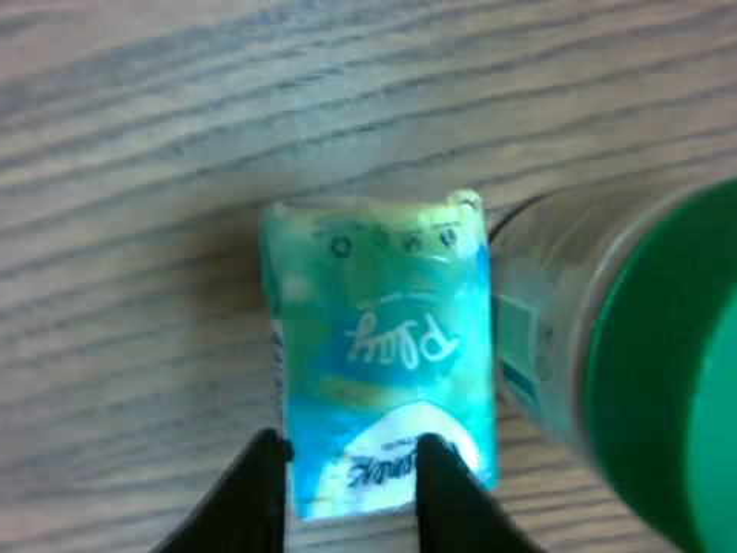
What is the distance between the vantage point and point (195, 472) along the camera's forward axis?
5.36 inches

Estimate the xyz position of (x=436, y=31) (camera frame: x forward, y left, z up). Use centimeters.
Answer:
(13.3, -1.8, 6.6)

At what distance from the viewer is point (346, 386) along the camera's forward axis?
106 millimetres

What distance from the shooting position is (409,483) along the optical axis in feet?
0.364

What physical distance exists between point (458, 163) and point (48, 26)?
109 mm

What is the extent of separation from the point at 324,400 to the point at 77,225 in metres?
0.078

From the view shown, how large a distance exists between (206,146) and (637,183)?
12.3 cm

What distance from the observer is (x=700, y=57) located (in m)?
0.146

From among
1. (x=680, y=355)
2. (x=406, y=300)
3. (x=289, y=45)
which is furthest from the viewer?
(x=289, y=45)

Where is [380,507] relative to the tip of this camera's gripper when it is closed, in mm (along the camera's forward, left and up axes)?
(16, -4, -17)

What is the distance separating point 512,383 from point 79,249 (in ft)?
0.369

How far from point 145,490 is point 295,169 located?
9.6cm

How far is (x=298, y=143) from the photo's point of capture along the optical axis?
0.131m

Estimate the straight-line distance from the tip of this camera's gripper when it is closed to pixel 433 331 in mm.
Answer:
30

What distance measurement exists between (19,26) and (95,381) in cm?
9.0

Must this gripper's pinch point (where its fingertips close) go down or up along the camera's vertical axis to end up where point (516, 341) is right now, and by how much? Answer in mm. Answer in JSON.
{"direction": "up", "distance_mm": 20}

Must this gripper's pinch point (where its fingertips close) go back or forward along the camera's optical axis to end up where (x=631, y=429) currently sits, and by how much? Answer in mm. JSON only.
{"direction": "back", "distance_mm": 18}

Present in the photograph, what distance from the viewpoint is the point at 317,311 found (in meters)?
0.104

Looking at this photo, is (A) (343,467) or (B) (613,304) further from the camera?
(A) (343,467)

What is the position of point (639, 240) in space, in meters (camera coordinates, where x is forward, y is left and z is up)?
(0.085, -0.046, 0.006)

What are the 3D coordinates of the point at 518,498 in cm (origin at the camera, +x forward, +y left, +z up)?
(15.1, -4.5, -6.7)

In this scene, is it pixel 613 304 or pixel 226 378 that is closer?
pixel 613 304

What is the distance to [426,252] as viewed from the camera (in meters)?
0.105

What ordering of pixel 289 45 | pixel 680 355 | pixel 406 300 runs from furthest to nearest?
pixel 289 45 > pixel 406 300 > pixel 680 355

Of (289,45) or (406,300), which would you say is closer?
(406,300)

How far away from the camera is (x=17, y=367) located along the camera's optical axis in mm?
127

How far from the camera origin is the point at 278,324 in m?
0.107
